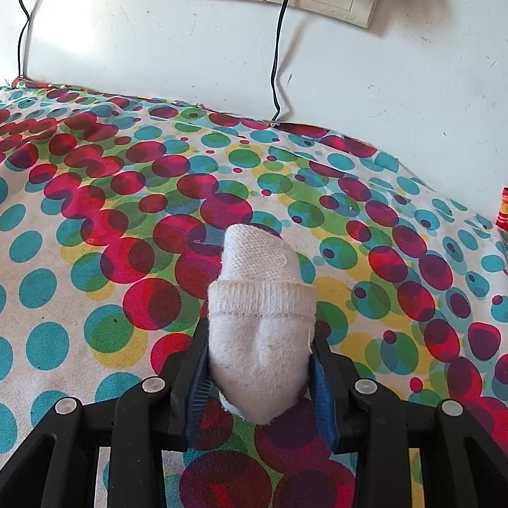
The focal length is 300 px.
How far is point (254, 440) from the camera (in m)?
0.102
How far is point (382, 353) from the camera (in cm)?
13.5
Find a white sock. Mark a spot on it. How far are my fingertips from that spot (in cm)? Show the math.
Where the fingertips would meet: pixel (261, 336), depth: about 12.9 cm
White sock: pixel (260, 302), depth: about 10.1 cm
Ahead = object depth - fingertip depth = 10.1 - 12.9 = -2.8 cm
Right of the fingertips: about -0.1 cm
Down from the fingertips: about -2.0 cm
Total distance = sqrt(ahead^2 + right^2 + down^2) = sqrt((-2.8)^2 + (-0.1)^2 + (-2.0)^2) = 3.4 cm
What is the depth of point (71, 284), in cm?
13.0
